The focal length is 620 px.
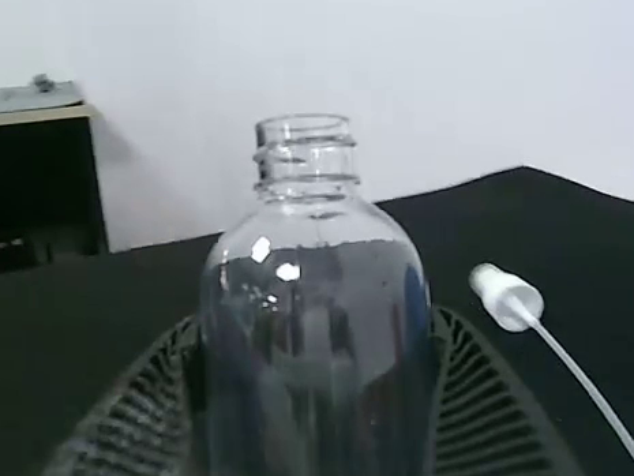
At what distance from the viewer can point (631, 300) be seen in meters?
0.296

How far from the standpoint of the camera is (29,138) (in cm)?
155.0

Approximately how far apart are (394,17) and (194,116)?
87.3 centimetres

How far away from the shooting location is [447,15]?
61.8 centimetres

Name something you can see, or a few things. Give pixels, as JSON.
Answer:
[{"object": "bottle", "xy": [308, 303]}]

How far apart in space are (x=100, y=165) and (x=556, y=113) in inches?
53.75

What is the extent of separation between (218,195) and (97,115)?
0.416 meters

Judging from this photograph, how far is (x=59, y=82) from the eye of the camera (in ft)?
5.239

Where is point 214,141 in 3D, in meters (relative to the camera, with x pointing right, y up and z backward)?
(-0.231, 0.219, -1.399)

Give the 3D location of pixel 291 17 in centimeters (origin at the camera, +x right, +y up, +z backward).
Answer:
(-4.0, 33.9, -94.1)

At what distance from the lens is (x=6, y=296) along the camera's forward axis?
1.131 ft

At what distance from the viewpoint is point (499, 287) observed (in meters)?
0.283

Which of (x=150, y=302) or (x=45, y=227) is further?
(x=45, y=227)

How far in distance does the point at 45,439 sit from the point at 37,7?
158.3cm

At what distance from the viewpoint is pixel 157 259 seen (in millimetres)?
380

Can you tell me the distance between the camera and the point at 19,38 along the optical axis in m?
1.589

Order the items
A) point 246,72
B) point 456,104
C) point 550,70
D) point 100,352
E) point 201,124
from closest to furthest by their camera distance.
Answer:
point 100,352, point 550,70, point 456,104, point 246,72, point 201,124

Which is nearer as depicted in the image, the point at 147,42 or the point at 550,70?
the point at 550,70
